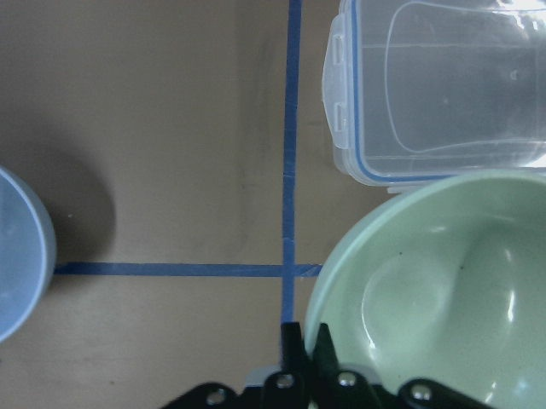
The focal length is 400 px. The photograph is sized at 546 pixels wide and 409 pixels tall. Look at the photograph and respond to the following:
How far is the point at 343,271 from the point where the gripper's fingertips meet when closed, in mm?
35

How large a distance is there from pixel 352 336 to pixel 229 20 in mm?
249

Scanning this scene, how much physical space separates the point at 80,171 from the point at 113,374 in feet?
0.544

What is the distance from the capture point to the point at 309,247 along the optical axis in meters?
0.326

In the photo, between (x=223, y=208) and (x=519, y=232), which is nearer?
(x=519, y=232)

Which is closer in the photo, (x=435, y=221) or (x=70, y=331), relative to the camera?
(x=435, y=221)

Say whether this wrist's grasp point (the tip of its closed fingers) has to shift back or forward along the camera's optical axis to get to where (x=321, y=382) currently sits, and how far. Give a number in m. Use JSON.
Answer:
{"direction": "back", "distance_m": 0.040}

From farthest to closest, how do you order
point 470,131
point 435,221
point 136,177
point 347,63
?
1. point 136,177
2. point 470,131
3. point 347,63
4. point 435,221

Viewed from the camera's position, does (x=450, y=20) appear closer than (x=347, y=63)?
No

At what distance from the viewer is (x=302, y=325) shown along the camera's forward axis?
32.6 centimetres

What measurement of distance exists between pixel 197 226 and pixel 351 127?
14.6 cm

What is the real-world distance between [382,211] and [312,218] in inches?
6.79

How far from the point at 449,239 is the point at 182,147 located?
212 mm

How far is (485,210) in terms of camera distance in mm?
164

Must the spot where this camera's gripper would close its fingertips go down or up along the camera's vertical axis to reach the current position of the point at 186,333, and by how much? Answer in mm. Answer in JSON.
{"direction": "down", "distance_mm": 48}

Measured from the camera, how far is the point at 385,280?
0.182 m

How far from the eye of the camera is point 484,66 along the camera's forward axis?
297 millimetres

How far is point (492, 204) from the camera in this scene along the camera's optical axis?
0.161m

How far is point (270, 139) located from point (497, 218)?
7.43 inches

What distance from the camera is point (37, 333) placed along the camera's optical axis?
31.6 cm

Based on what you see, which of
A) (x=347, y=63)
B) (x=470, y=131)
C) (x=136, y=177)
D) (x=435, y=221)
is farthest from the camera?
(x=136, y=177)

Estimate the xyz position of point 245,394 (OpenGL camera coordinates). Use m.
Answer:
(-0.009, -0.055, -0.115)

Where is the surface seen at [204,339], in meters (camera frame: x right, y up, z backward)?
(-0.058, -0.111, -0.325)

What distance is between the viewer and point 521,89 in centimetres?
30.0

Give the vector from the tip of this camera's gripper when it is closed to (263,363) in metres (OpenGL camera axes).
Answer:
(-0.021, -0.075, -0.170)

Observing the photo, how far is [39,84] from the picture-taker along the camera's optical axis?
0.990 feet

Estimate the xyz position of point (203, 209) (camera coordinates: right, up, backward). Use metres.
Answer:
(-0.057, -0.004, -0.318)
